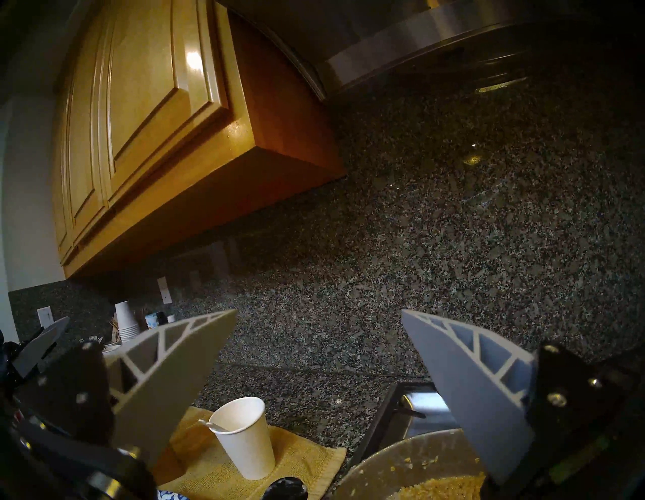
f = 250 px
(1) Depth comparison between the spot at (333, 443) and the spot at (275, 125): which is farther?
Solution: The spot at (333, 443).
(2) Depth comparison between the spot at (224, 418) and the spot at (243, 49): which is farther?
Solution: The spot at (224, 418).
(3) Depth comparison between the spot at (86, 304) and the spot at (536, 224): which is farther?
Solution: The spot at (86, 304).
